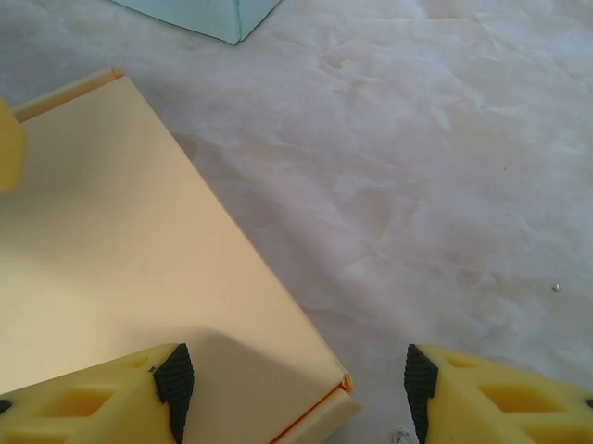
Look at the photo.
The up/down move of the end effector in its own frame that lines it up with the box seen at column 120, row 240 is 0.8 inches up.
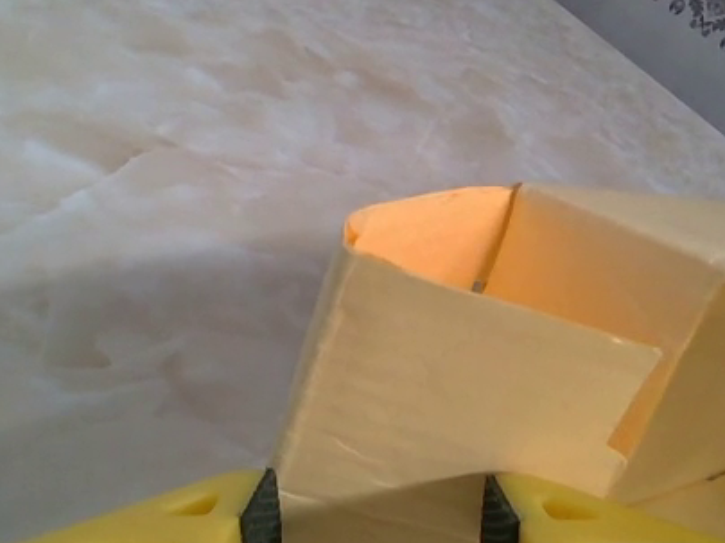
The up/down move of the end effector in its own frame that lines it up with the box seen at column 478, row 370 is 0.9 inches up.
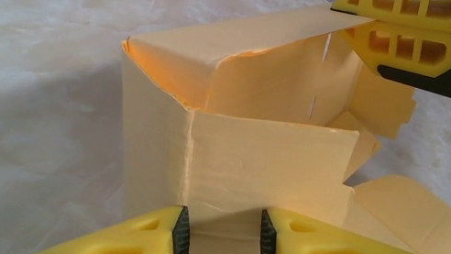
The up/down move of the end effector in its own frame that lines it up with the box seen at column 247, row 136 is 1.0 inches up.
